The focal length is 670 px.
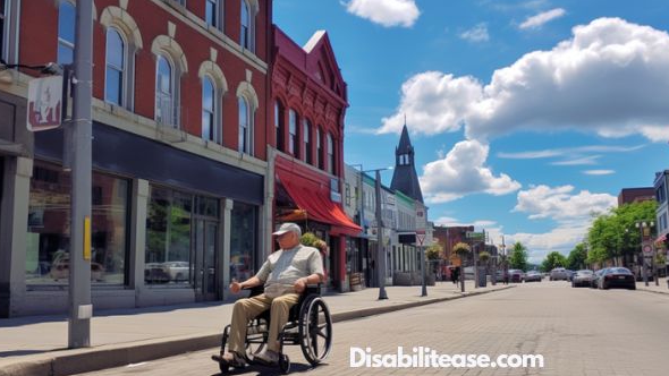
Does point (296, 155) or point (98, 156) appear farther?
point (296, 155)

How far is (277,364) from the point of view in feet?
22.2

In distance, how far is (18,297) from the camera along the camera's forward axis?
12.4m

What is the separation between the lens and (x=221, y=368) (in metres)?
6.90

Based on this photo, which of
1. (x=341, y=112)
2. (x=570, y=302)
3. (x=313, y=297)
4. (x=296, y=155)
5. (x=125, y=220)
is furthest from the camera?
(x=341, y=112)

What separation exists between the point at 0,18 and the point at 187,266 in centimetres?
857

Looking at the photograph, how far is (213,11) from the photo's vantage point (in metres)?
21.2

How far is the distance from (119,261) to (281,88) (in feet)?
38.5

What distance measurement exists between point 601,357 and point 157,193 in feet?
40.7

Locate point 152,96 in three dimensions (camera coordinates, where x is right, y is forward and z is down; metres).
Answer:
(-4.72, 17.41, -2.37)

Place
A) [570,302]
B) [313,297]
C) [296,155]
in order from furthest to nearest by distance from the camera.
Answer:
[296,155]
[570,302]
[313,297]

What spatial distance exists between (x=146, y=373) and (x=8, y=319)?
19.1 ft

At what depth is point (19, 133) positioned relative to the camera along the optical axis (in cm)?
1274

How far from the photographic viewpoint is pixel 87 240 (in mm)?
8106

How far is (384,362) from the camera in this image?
7834 mm

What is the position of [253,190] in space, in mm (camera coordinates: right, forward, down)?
(-2728, 22610, 95)

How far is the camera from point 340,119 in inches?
1309

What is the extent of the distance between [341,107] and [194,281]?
1601 cm

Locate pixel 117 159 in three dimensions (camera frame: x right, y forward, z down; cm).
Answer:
(-505, 1561, -67)

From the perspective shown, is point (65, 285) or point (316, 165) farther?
point (316, 165)

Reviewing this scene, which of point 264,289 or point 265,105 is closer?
point 264,289

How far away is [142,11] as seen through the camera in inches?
672

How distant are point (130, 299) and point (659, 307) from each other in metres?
14.7
